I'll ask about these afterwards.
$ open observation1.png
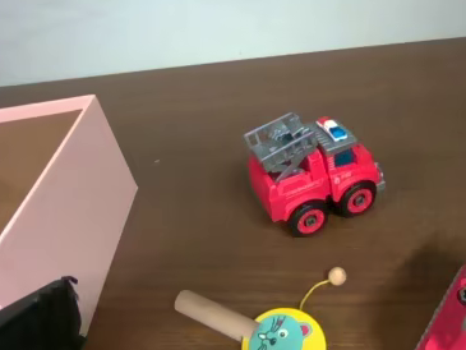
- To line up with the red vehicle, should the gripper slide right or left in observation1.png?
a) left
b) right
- b
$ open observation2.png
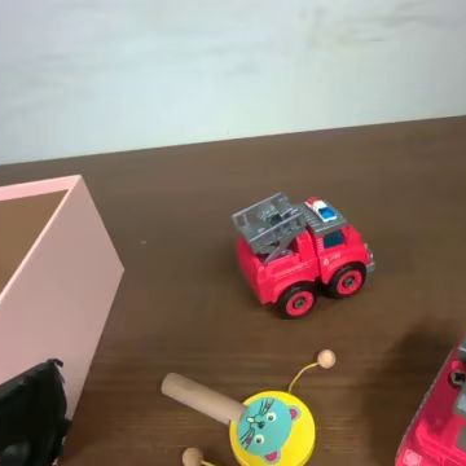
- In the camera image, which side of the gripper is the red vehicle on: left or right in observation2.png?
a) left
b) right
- b
